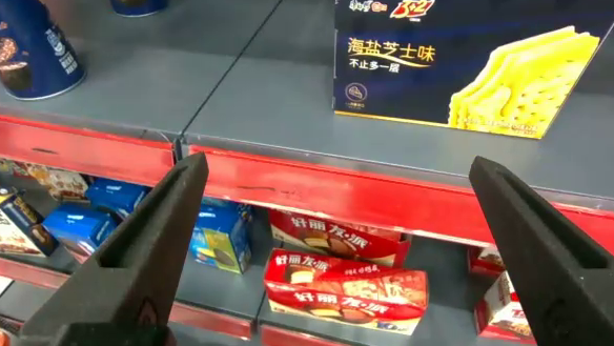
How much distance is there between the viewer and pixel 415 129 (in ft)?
0.900

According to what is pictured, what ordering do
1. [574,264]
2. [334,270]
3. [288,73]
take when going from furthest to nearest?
[334,270] > [288,73] > [574,264]

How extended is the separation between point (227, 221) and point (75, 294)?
1.571ft

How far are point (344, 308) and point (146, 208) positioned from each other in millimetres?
449

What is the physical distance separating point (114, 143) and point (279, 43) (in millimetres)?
186

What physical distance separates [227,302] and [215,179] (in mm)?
363

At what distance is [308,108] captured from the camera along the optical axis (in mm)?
294

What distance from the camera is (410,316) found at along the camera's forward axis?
464 mm

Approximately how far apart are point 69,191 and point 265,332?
495 mm

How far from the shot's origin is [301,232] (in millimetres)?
598

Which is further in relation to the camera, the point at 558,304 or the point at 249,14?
the point at 249,14

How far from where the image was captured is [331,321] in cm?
53.2

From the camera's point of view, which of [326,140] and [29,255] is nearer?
[326,140]

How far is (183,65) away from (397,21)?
8.39 inches

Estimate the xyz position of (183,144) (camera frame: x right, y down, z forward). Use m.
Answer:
(-0.098, -0.022, 0.278)

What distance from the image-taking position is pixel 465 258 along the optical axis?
579mm

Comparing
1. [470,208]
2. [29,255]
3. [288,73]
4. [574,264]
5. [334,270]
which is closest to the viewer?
[574,264]

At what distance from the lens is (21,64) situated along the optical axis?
0.955 feet

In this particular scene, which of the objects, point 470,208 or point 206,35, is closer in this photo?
point 470,208

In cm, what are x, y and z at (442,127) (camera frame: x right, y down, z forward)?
(10.9, -3.6, 27.5)

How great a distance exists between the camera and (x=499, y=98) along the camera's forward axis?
246mm

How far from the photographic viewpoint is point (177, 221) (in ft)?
0.318

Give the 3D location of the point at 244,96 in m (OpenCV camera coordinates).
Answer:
(-0.055, -0.067, 0.306)
